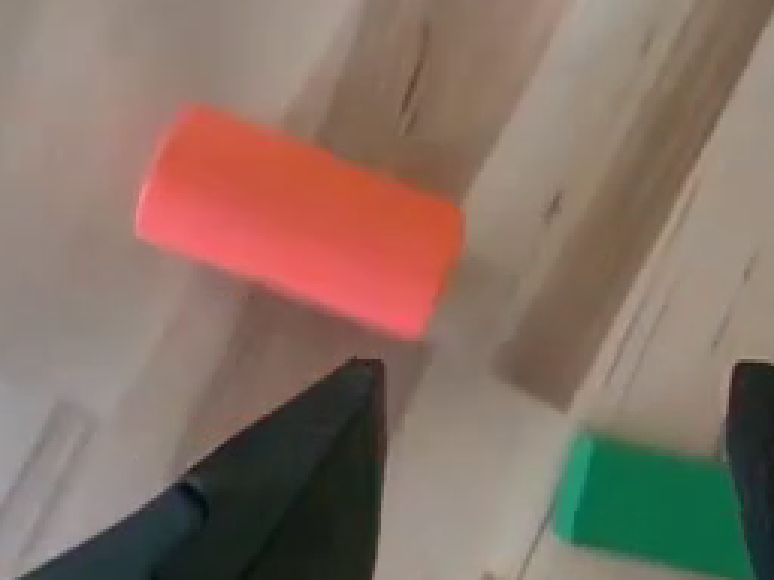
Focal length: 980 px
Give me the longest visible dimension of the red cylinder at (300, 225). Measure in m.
0.061m
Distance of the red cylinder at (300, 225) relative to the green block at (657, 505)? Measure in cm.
9.9cm
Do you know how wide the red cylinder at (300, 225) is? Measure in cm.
3.0cm
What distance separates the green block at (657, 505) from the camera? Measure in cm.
21.5cm
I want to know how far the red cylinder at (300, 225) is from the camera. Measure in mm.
193mm
